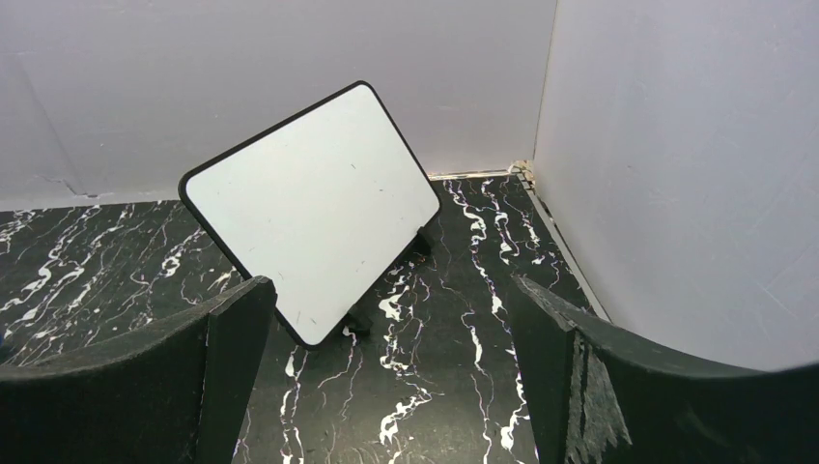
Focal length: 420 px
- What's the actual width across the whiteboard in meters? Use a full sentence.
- The whiteboard measures 0.205 metres across.
